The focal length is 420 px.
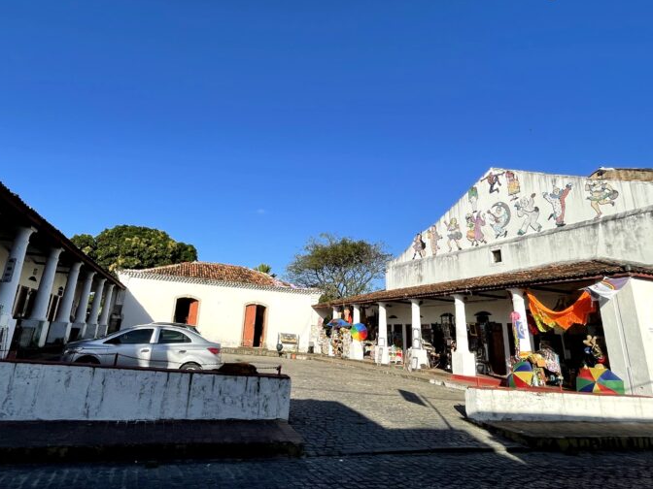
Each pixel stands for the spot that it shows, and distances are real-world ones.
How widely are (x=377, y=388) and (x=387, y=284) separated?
14332 mm

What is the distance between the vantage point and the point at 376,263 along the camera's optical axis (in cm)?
3732

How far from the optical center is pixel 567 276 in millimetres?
12550

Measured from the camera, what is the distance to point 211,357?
9.61m

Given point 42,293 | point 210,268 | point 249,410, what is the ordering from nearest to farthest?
point 249,410
point 42,293
point 210,268

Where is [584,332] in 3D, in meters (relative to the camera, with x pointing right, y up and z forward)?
(8.29, -2.76, 15.17)

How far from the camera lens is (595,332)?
14669mm

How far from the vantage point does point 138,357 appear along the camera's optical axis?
30.3 ft

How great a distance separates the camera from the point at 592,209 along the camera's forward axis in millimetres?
17606

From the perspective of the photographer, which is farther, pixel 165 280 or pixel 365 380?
pixel 165 280

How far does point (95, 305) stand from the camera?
63.5 feet

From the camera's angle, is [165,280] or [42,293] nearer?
[42,293]

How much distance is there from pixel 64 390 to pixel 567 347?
15.6 m

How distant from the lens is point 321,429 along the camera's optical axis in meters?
7.97

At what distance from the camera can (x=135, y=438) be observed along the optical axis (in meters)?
5.95

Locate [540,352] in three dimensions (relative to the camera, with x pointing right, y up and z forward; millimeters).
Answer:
(6385, -3197, 14032)

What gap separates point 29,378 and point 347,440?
5219mm

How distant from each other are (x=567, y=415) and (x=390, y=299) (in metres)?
10.7

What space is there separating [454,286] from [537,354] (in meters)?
4.26

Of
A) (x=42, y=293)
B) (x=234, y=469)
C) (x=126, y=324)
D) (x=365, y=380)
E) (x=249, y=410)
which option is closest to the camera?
(x=234, y=469)

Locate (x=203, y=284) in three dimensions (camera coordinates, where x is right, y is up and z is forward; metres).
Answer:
(-7.85, -2.47, 25.88)

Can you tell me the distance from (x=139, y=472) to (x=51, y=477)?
96cm

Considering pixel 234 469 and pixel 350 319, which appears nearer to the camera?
pixel 234 469
